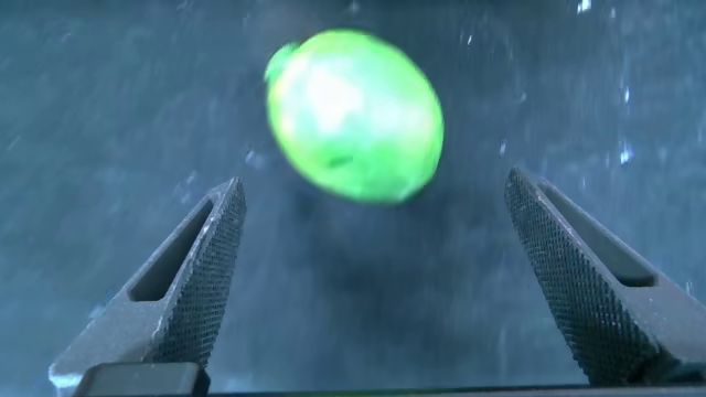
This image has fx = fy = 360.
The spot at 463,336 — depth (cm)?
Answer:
Around 24.5 centimetres.
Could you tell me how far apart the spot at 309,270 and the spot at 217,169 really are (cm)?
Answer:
Around 7.9 centimetres.
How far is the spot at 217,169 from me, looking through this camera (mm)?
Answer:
Around 190 millimetres.
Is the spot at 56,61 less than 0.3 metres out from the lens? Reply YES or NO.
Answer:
YES.
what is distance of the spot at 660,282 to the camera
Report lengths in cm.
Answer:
Around 7.5 centimetres.
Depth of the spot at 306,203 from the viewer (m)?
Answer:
Around 0.201 metres.
